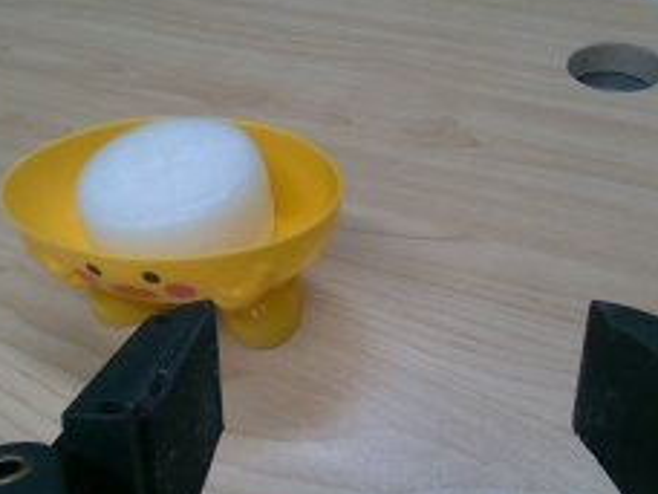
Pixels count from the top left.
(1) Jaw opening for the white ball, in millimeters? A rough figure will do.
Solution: ~62 millimeters
